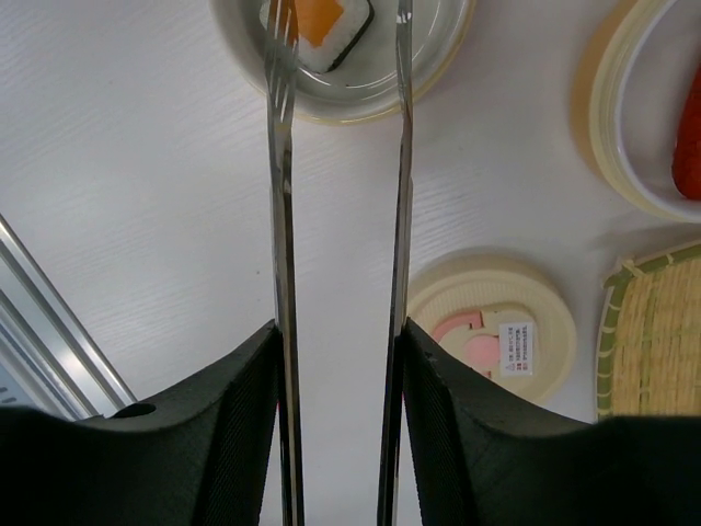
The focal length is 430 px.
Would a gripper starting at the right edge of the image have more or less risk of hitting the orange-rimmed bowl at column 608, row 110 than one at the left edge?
More.
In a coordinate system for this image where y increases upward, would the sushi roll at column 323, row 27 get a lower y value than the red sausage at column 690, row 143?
No.
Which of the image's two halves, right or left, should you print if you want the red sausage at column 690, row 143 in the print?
Right.
